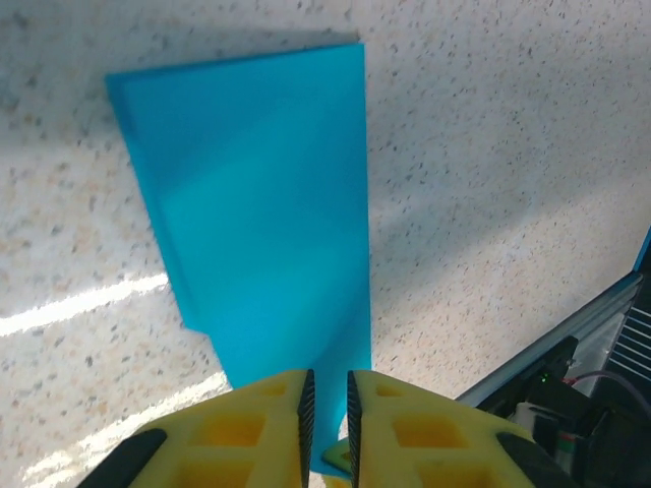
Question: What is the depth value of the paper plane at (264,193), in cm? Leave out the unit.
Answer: 15.9

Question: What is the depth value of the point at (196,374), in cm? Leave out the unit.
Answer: 18.1

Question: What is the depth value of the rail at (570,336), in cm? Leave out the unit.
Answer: 50.1

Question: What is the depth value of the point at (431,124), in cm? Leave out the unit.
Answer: 20.7

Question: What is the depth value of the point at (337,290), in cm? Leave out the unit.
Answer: 20.5

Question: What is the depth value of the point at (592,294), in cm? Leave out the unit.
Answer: 49.4

